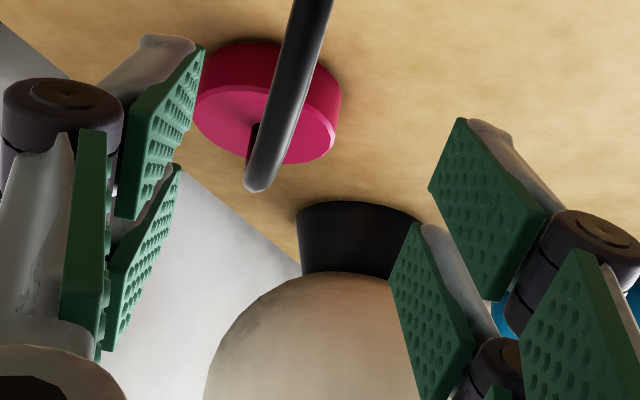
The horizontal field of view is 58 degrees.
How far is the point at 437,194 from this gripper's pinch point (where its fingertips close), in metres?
0.032

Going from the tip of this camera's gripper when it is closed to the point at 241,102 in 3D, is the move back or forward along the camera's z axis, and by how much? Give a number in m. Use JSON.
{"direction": "forward", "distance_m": 0.160}

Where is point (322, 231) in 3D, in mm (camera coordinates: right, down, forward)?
(2, 25, 460)

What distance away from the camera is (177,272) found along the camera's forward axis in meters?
0.554

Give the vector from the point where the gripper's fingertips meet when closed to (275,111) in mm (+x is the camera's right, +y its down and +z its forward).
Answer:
(-12, -31, 59)

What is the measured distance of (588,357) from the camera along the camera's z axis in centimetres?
7.0

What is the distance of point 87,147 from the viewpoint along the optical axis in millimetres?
72

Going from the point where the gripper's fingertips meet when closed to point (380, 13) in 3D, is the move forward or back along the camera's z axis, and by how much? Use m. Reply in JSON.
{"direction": "forward", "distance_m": 0.129}

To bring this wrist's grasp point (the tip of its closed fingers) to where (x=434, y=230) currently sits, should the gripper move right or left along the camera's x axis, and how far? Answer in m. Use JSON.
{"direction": "right", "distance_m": 0.032}

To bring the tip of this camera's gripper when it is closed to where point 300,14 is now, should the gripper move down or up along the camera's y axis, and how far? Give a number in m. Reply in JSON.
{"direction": "up", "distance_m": 0.057}

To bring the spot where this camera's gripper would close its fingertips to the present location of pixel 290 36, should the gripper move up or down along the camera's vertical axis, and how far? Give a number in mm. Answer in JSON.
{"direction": "up", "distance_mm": 51}

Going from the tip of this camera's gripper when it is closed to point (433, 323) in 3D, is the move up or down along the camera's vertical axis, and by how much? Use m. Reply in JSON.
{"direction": "down", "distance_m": 0.025}

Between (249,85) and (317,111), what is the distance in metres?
0.036

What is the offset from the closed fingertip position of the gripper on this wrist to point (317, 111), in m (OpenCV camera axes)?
(0.002, -0.046, 0.160)

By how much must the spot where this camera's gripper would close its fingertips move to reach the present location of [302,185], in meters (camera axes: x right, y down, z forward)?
(-0.011, -0.013, 0.314)

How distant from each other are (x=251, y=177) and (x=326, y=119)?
3.31 inches

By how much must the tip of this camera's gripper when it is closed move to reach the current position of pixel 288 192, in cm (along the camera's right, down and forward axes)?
(-2.2, -0.8, 33.1)

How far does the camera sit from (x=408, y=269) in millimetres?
145

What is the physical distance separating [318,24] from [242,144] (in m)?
0.166

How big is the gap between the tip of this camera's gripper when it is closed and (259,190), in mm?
116
